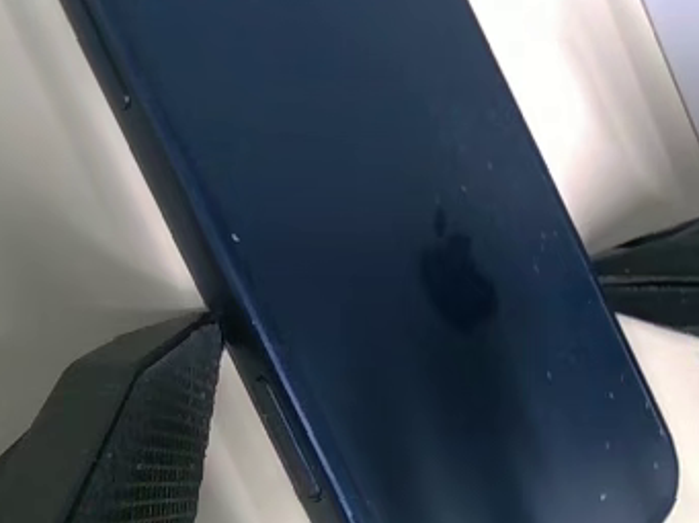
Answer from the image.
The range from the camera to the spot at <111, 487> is 6.7 cm.
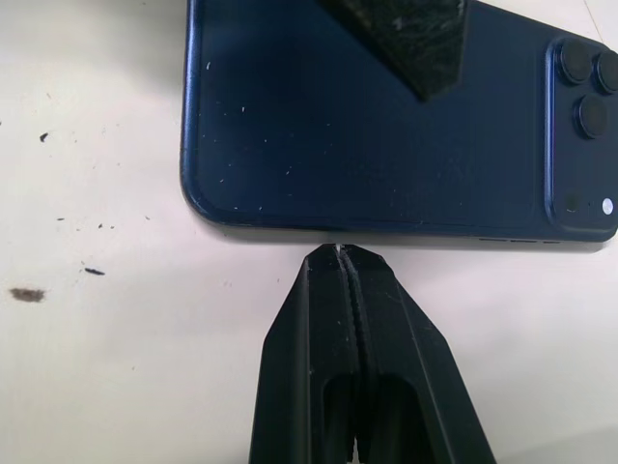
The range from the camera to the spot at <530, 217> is 12.6 cm.
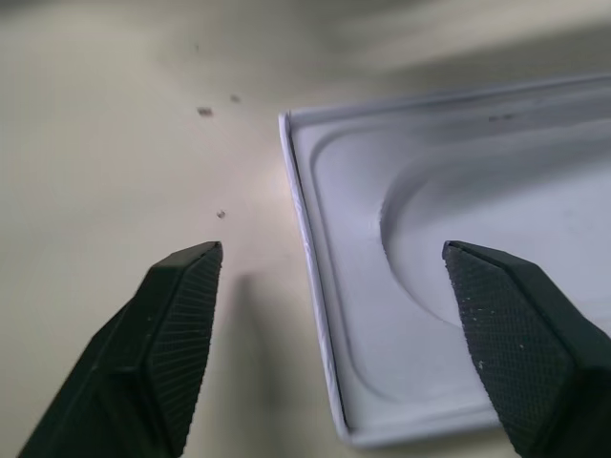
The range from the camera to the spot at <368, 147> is 12.9 cm.
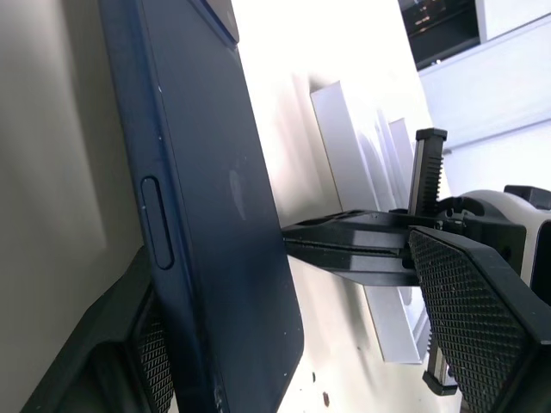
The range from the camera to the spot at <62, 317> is 7.2 cm.
